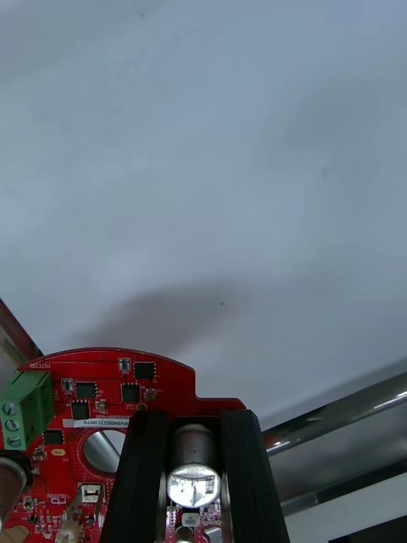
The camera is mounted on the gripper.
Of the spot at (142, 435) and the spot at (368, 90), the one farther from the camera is the spot at (368, 90).
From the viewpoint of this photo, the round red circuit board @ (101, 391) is 0.106m away.
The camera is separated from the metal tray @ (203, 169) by 0.125m.
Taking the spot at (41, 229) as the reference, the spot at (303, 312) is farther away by 0.021m.
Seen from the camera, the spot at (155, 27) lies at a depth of 0.109m.
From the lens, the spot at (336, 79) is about 0.118m away.
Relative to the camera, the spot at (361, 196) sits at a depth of 0.133m.
